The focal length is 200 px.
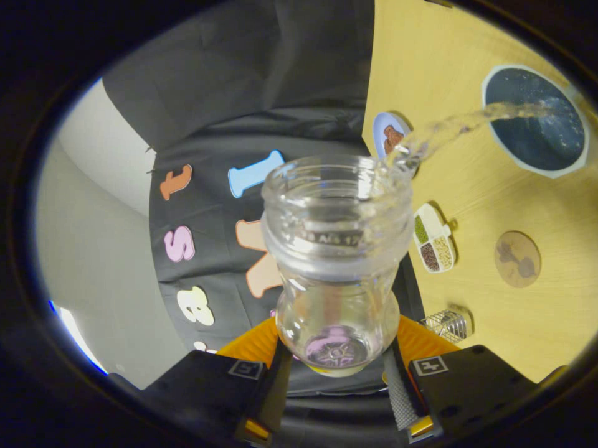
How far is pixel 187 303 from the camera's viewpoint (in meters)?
0.870

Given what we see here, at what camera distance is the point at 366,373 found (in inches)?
23.60

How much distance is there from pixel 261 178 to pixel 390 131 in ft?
2.063

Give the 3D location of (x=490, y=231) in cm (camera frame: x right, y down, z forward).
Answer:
(26.0, 0.8, 18.9)

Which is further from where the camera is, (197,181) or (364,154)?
(197,181)

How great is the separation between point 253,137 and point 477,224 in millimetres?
1029

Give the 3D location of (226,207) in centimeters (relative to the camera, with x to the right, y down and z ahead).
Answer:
(-34.3, -8.9, 91.6)

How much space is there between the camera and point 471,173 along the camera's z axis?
0.679ft

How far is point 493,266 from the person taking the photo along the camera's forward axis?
0.610ft

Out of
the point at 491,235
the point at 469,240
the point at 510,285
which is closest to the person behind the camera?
the point at 510,285

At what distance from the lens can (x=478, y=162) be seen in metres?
0.183

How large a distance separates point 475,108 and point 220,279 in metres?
1.007

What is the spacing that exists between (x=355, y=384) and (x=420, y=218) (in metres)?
0.852

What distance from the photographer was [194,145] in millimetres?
1090

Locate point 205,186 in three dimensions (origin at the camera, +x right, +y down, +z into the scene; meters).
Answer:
(-0.500, -0.226, 0.989)

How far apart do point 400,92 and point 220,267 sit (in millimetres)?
949

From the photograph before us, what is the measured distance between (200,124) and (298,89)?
2.155 feet

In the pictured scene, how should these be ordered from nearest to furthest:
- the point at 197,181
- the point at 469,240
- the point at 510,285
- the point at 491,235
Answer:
the point at 510,285 < the point at 491,235 < the point at 469,240 < the point at 197,181

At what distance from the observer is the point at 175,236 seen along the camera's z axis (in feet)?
3.201

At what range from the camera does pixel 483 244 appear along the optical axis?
0.687ft

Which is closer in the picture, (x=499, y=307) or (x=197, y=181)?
(x=499, y=307)

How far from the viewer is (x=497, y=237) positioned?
17.6cm

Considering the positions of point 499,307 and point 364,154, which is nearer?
point 499,307
